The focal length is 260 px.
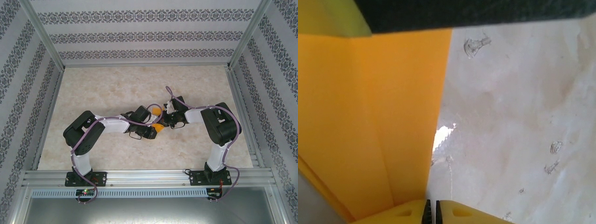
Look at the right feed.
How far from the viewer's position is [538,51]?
12.5cm

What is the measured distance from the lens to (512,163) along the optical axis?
11.9cm

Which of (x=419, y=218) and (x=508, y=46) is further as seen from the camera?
(x=508, y=46)

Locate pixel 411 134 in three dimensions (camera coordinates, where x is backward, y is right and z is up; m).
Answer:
(-0.089, -0.013, -0.008)

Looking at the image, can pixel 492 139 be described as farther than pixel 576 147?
No

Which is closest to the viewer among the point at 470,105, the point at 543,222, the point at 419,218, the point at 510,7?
the point at 510,7

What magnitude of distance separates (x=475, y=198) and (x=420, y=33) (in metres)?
0.069

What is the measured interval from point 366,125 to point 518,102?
7.0 cm

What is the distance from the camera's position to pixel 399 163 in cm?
8.8

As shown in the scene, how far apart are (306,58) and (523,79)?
0.090m

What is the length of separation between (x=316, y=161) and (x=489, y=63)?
0.075 metres

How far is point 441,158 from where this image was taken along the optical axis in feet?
0.319

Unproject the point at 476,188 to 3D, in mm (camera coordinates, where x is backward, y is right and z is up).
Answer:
(-108, 12, -32)

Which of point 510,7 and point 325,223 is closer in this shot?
point 510,7

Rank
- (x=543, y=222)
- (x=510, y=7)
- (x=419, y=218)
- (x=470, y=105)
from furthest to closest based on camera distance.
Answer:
(x=543, y=222), (x=470, y=105), (x=419, y=218), (x=510, y=7)

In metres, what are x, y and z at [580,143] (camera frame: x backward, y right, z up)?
(-0.150, 0.075, -0.018)

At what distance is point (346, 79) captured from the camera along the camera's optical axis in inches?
3.01

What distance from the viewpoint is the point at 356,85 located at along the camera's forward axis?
78 millimetres

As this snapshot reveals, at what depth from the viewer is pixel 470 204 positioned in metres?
0.106

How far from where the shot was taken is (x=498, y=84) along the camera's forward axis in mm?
112

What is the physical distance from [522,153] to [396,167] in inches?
2.51

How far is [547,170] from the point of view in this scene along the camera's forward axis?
0.440 feet

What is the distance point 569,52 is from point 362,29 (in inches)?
5.04
